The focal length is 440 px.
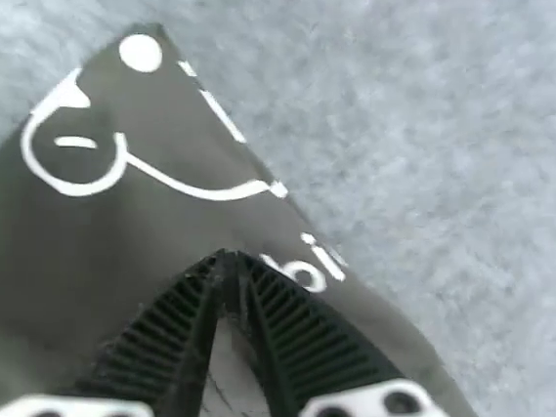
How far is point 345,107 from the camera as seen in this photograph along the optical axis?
149 mm

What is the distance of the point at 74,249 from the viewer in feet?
0.475

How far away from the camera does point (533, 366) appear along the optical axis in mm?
188

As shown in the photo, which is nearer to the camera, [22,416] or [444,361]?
[22,416]

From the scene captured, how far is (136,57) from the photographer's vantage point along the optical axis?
135mm

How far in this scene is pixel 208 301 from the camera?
4.36 inches

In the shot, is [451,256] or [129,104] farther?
[451,256]

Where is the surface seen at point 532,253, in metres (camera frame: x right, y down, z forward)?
(0.098, 0.017, 0.174)

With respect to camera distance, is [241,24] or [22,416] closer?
[22,416]

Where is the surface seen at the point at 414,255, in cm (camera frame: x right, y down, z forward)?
(5.1, 1.8, 16.7)

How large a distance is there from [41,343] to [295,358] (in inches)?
3.79

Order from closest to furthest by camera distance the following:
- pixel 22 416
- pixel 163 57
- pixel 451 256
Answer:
pixel 22 416 → pixel 163 57 → pixel 451 256

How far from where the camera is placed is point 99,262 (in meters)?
0.147

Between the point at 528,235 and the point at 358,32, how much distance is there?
3.96 inches

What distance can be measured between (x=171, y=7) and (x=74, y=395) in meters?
0.108

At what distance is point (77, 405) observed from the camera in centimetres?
7.5

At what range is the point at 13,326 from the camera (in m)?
0.142

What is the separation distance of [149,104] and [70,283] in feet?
0.210

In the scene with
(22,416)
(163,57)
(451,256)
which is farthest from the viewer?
(451,256)

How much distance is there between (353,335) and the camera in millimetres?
98

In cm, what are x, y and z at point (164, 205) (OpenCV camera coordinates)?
(-3.8, -0.1, 14.8)

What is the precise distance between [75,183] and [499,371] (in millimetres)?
179

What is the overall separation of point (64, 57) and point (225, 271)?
0.264 feet
